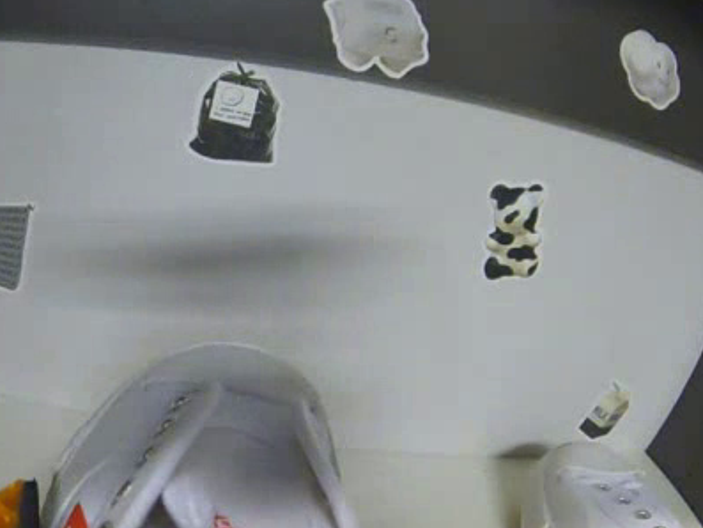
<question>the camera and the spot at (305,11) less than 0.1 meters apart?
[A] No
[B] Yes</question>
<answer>[A]</answer>
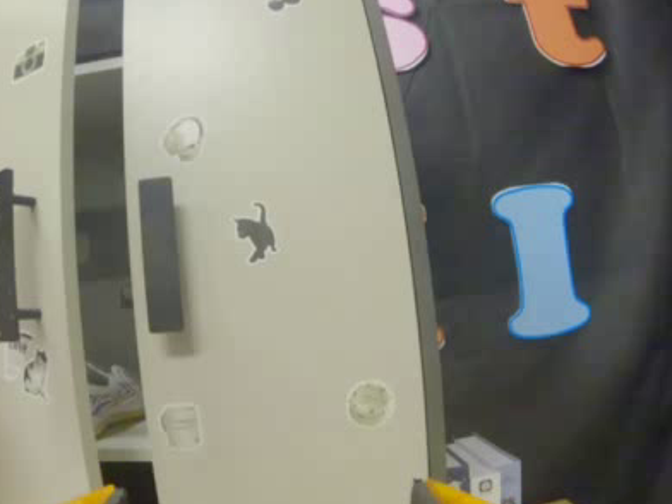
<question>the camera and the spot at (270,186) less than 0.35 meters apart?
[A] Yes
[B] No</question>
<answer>[B]</answer>
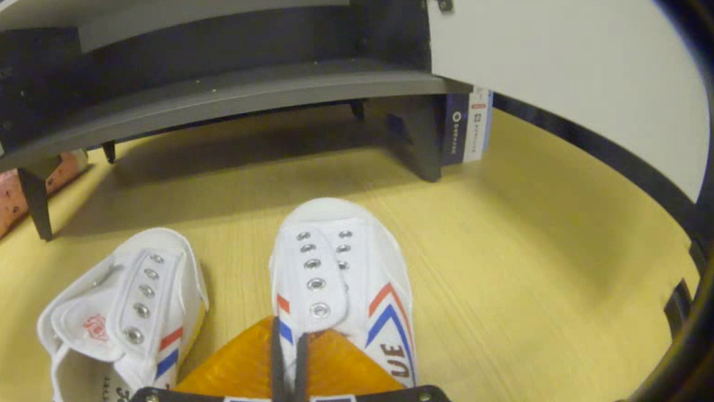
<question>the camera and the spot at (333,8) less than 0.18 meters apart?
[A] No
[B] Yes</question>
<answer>[A]</answer>
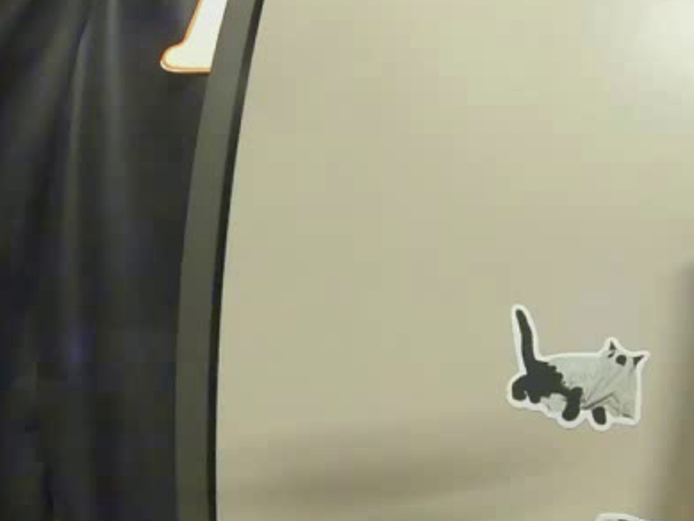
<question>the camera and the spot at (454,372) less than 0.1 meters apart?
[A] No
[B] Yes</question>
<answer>[A]</answer>
